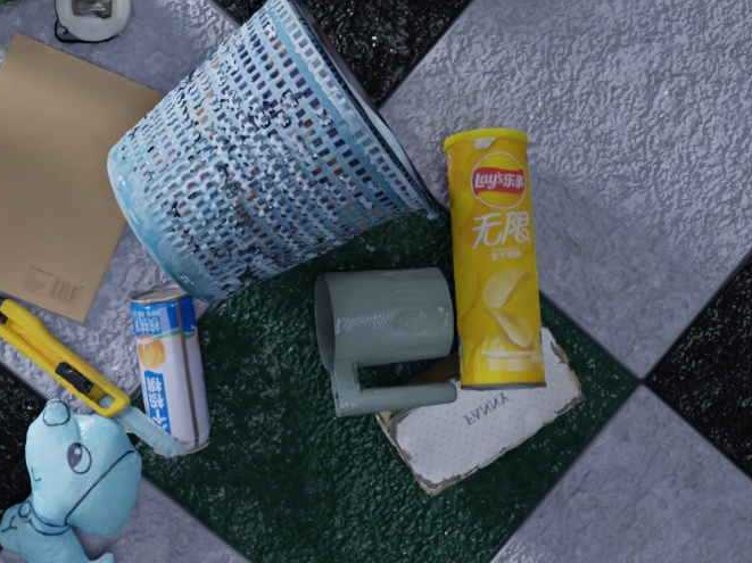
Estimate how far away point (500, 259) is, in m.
0.837
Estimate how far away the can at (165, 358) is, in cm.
88.7
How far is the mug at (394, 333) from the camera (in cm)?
88.2
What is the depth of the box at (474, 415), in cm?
91.8
